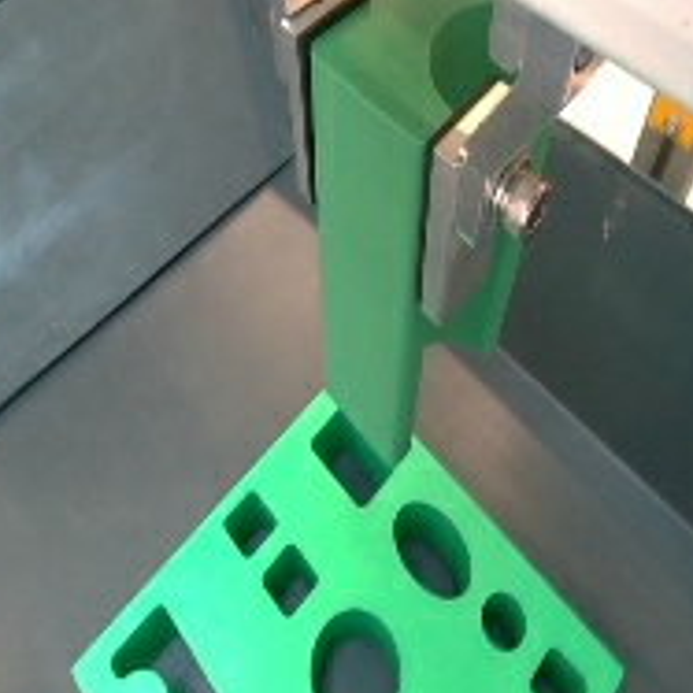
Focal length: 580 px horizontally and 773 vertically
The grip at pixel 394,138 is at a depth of 11.2 cm.
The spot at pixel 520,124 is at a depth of 10.3 cm.
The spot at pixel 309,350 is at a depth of 49.2 cm.
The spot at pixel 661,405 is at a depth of 39.3 cm.
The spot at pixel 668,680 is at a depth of 37.3 cm.
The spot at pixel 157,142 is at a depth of 52.9 cm.
